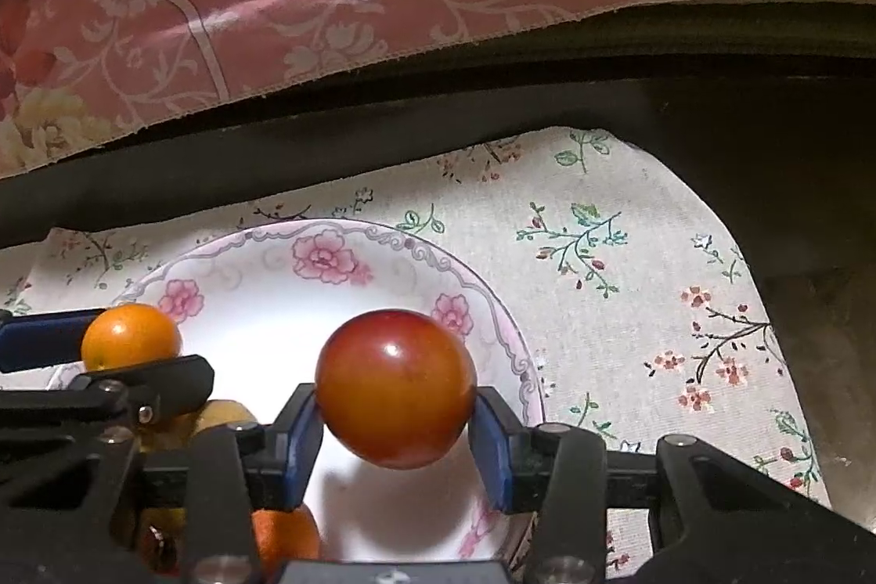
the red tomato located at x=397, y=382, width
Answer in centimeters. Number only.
4
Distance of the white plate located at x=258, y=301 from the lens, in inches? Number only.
9
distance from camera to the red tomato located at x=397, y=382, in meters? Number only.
0.12
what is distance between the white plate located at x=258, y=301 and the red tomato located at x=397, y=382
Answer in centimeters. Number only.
12
